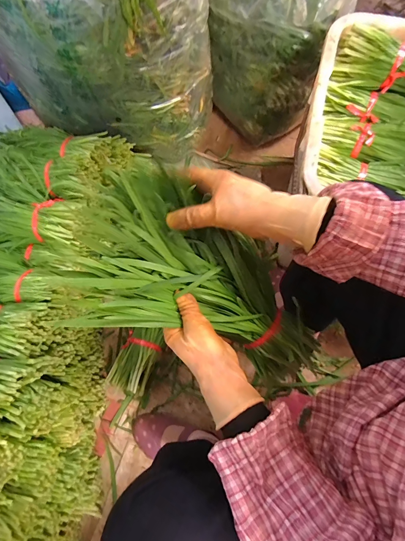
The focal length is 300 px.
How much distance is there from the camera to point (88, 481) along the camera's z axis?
1.934ft

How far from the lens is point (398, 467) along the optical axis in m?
0.282

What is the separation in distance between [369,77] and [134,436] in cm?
91.4

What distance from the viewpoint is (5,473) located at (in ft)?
1.493

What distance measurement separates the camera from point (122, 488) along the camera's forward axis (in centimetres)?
63.3

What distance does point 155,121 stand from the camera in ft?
2.584

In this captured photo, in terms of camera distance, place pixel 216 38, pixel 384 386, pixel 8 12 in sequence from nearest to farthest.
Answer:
1. pixel 384 386
2. pixel 8 12
3. pixel 216 38

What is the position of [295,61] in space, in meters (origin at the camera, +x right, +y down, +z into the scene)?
(0.216, -0.487, 0.747)

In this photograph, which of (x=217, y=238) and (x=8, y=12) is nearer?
(x=217, y=238)

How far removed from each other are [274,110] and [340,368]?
0.696 metres

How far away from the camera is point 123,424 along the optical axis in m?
0.688

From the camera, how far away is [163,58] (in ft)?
2.125

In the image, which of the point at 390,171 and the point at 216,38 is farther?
the point at 216,38

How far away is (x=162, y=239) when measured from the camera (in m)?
0.366

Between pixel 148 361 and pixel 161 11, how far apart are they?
691 mm

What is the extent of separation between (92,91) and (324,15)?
0.509 metres

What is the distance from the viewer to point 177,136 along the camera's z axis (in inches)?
33.30

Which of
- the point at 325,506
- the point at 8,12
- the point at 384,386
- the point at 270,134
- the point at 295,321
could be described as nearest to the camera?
the point at 325,506

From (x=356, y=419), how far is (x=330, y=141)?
0.534 m

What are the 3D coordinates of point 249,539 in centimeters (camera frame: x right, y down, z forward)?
(4.2, 24.8, 26.3)

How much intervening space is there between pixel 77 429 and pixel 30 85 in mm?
805

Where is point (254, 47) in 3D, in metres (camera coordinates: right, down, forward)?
(0.119, -0.521, 0.745)
